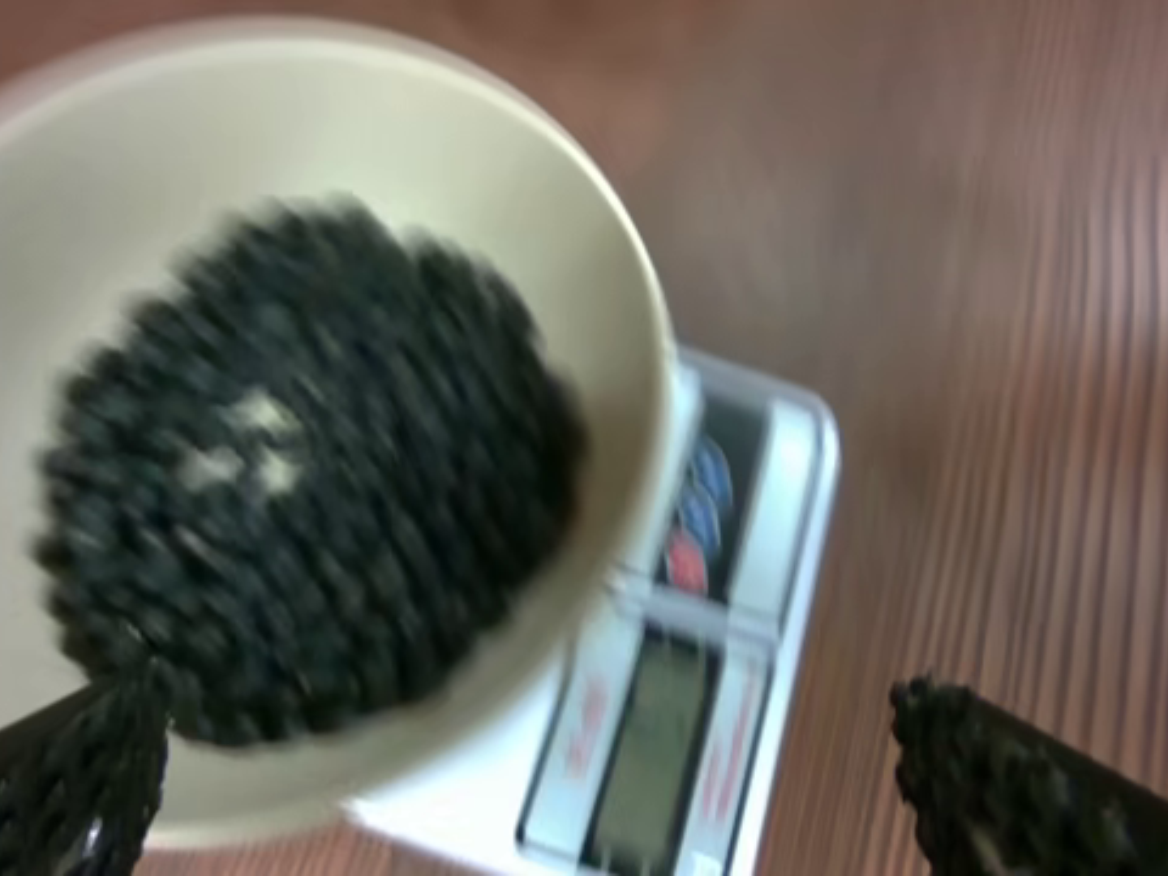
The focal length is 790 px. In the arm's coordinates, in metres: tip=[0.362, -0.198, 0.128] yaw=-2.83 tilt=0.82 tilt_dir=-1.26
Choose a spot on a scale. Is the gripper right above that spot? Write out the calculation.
Scale: pixel (614, 777)
Spot straight below the gripper: (545, 730)
Gap right in the picture ≈ 0.018 m
Gap up in the picture ≈ -0.011 m
Picture right, in the arm's axes = (cos(yaw), sin(yaw)) = (cos(-2.83), sin(-2.83)) = (-0.952, -0.307)
Picture up, in the arm's axes = (-sin(yaw), cos(yaw)) = (0.307, -0.952)
Move = gap right × picture right + gap up × picture up = 0.018 × (-0.952, -0.307) + (-0.011) × (0.307, -0.952) = (-0.021, 0.005) m
Goal = tip + move = (0.362, -0.198) + (-0.021, 0.005) = (0.341, -0.193) m
Distance to move = √((-0.021)² + 0.005²) = 0.022 m
Lined up (within 0.02 m)? 0.022 ≥ 0.02, so no
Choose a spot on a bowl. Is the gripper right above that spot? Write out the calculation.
Bowl: pixel (37, 217)
Spot straight below the gripper: (545, 730)
Gap right in the picture ≈ -0.121 m
Gap up in the picture ≈ 0.111 m
Picture right, in the arm's axes = (cos(yaw), sin(yaw)) = (cos(-2.83), sin(-2.83)) = (-0.952, -0.307)
Picture up, in the arm's axes = (-sin(yaw), cos(yaw)) = (0.307, -0.952)
Move = gap right × picture right + gap up × picture up = -0.121 × (-0.952, -0.307) + 0.111 × (0.307, -0.952) = (0.149, -0.069) m
Goal = tip + move = (0.362, -0.198) + (0.149, -0.069) = (0.511, -0.267) m
Distance to move = √(0.149² + (-0.069)²) = 0.164 m
Lined up (within 0.02 m)? 0.164 ≥ 0.02, so no
